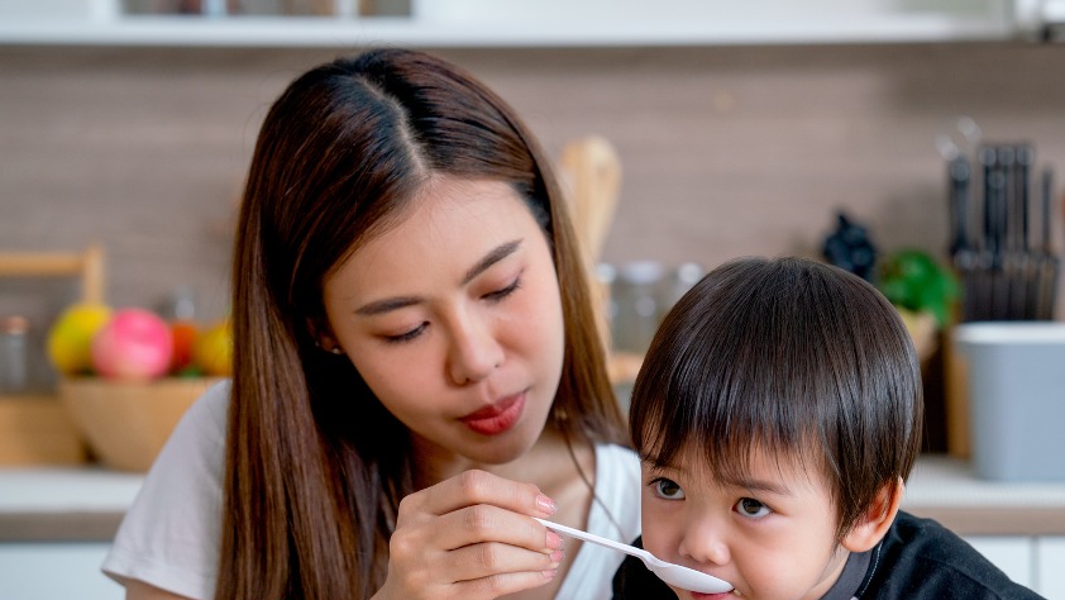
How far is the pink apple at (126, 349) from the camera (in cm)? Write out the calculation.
Edges: (91, 346), (173, 345)
True size: about 12.3 cm
Size in the image = sqrt((173 - 91)^2 + (346 - 345)^2) = 82 px
Focal length: about 1430 px
Distance from the camera = focal length * true size / size in the image = 1430 * 12.3 / 82 = 214.5 cm
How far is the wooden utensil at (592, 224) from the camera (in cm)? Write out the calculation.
Edges: (558, 158), (607, 335)
True size: about 29.5 cm
Size in the image = sqrt((607 - 558)^2 + (335 - 158)^2) = 184 px
Distance from the camera = focal length * true size / size in the image = 1430 * 29.5 / 184 = 229.3 cm
